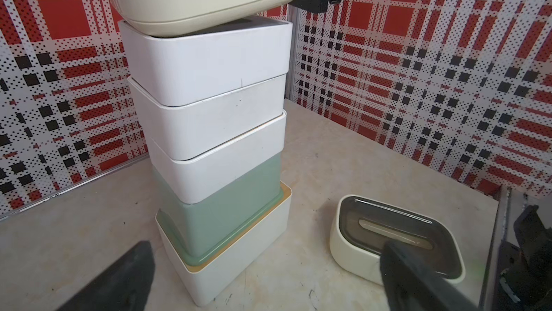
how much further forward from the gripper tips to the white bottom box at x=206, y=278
0.139 meters.
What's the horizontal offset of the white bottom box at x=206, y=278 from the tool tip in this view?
Left by 0.085 meters.
